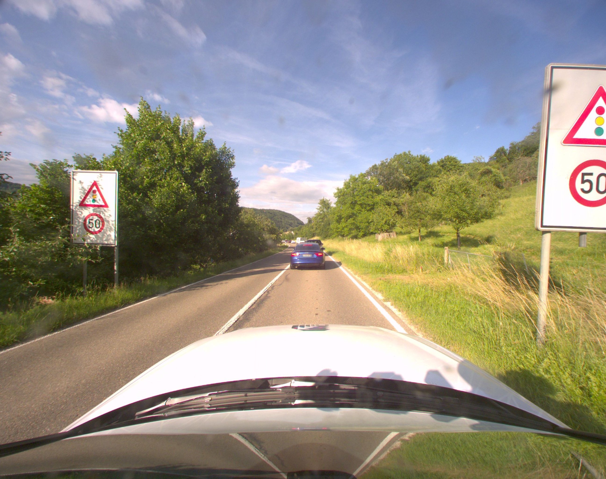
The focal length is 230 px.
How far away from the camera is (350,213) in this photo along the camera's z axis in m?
37.4

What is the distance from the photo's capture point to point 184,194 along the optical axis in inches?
418

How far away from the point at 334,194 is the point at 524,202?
38.8m

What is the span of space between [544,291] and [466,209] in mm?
9077

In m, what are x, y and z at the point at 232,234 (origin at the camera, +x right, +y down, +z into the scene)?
(-6.19, -0.32, 18.79)

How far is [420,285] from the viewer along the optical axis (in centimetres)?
650

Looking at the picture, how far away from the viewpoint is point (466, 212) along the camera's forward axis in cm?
1289

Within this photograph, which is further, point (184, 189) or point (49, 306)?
point (184, 189)

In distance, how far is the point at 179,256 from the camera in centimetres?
1008

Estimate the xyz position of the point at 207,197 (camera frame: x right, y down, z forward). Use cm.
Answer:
(-554, -223, 1262)

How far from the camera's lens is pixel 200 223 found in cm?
1125

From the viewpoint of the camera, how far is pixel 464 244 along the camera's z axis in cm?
1706

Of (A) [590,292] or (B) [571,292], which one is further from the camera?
(B) [571,292]

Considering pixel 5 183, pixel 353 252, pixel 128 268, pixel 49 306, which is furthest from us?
pixel 353 252

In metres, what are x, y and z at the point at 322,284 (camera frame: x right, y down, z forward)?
(0.54, 1.54, 7.70)

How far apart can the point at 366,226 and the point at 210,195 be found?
28711 mm

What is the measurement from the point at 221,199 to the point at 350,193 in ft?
97.0

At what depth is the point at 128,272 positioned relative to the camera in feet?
30.3

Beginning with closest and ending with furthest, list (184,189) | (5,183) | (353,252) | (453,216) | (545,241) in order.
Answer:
(545,241) → (5,183) → (184,189) → (453,216) → (353,252)

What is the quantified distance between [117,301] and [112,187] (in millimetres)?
3026

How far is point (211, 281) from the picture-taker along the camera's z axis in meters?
8.65

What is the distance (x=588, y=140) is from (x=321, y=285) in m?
6.16

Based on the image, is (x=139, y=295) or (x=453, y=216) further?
(x=453, y=216)
